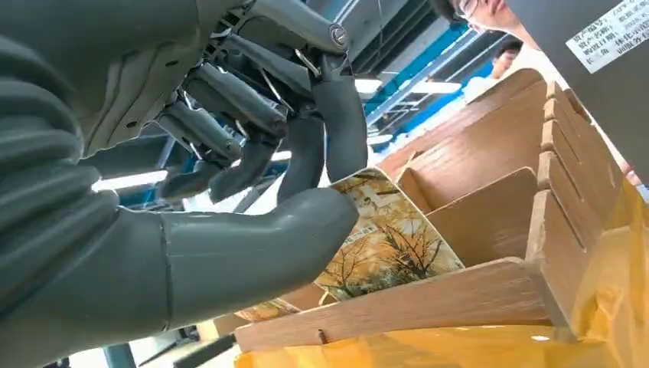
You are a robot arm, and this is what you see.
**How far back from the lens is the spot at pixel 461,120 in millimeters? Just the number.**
223

